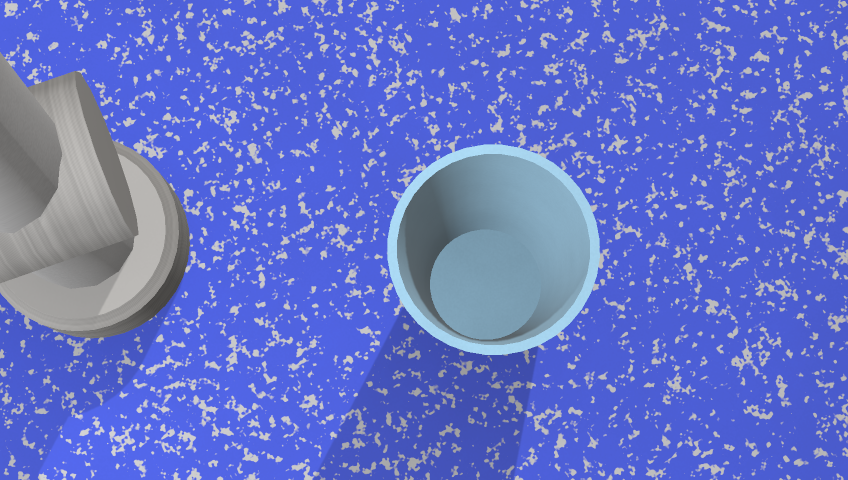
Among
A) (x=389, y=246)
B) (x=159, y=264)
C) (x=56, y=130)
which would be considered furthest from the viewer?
(x=159, y=264)

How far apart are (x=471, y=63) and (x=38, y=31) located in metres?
0.16

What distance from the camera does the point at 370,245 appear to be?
0.63 m

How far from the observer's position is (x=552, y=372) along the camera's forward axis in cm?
62.6

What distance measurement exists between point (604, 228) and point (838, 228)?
85mm

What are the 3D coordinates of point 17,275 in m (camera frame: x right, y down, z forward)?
(-0.119, 0.010, 0.506)

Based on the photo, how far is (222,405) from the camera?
625mm

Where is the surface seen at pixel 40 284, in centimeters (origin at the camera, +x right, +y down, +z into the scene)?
(-13.2, 1.5, 59.7)

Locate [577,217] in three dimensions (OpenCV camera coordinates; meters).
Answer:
(0.048, -0.007, 0.546)

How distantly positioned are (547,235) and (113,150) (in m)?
0.15

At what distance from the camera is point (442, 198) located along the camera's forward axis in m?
0.57

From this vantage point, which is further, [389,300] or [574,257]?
[389,300]

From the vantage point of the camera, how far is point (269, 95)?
2.105 ft

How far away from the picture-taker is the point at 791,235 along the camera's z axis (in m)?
0.63

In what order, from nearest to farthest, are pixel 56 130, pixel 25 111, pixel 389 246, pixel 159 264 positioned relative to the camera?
pixel 25 111, pixel 56 130, pixel 389 246, pixel 159 264

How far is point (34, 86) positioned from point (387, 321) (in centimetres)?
17.7

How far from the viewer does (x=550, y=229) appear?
0.58m

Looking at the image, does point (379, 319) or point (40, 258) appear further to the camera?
point (379, 319)

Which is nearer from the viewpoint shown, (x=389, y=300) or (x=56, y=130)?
(x=56, y=130)

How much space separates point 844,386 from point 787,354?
0.076ft

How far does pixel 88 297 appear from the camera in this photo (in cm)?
59.6

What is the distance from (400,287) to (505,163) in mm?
53

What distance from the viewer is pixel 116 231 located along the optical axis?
0.50 m
